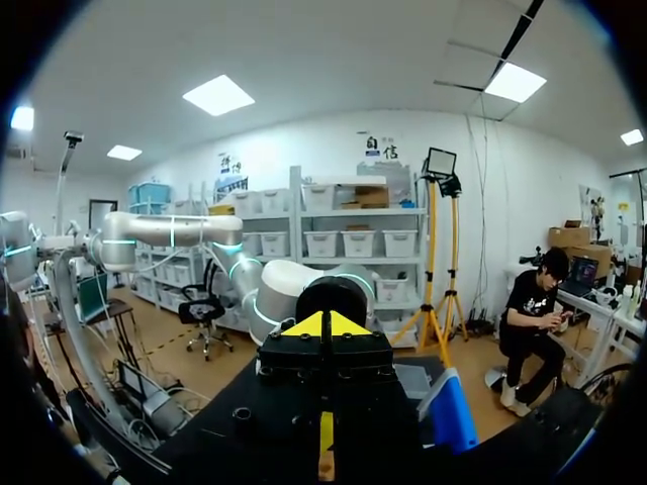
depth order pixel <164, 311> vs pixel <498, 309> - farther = pixel <164, 311>
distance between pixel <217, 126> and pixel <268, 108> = 0.8 meters
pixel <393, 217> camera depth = 2.1 meters
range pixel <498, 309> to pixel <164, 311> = 4.8 meters
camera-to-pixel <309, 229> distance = 2.2 meters
